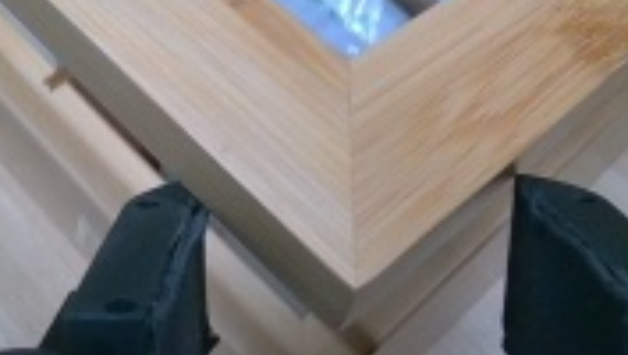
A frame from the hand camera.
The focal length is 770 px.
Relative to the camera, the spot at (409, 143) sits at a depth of 9 cm.
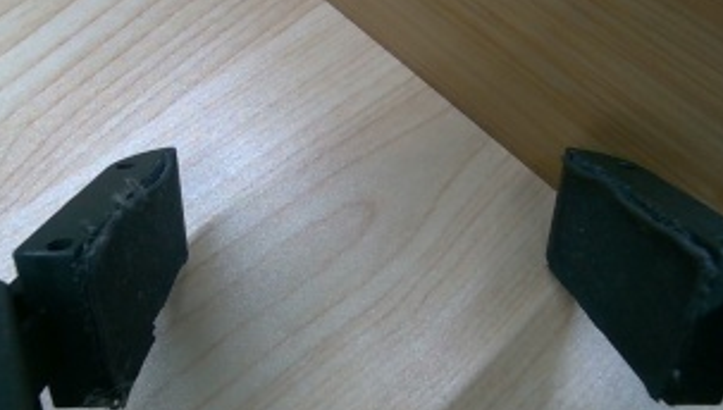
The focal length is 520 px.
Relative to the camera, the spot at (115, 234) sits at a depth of 7 cm.
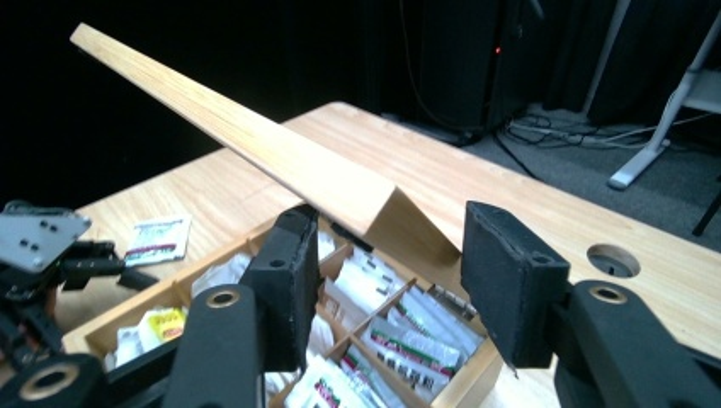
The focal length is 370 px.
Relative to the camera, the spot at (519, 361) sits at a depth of 8 cm.
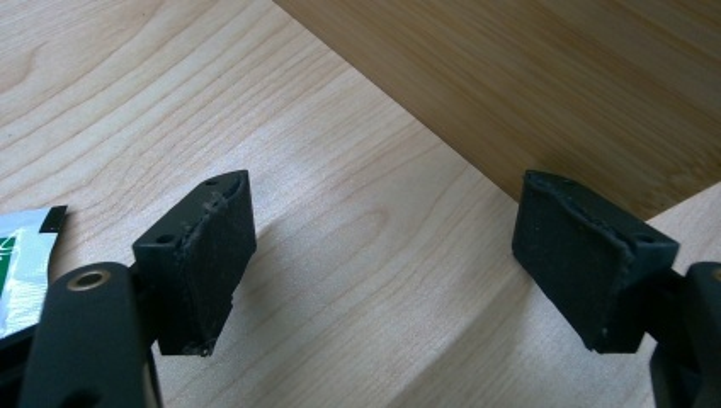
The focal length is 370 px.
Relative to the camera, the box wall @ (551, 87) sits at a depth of 8 cm.
